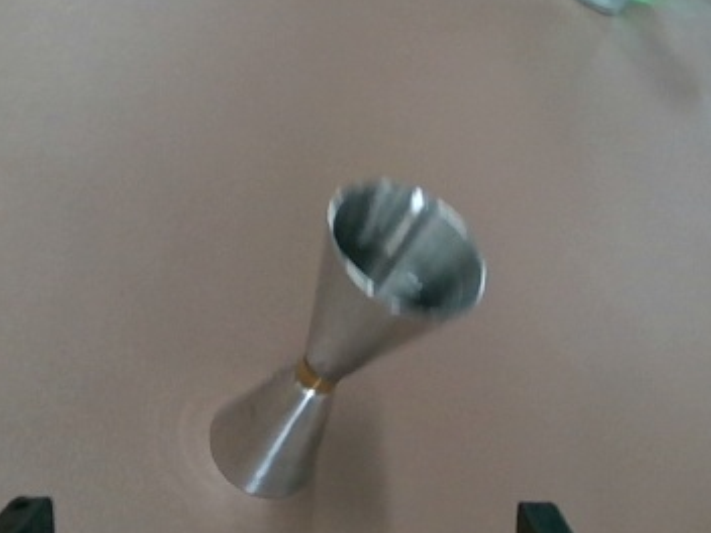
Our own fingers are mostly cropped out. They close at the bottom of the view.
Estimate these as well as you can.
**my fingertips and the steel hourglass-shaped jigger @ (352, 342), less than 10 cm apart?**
yes

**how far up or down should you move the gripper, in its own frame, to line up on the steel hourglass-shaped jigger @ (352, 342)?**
2.1 cm up

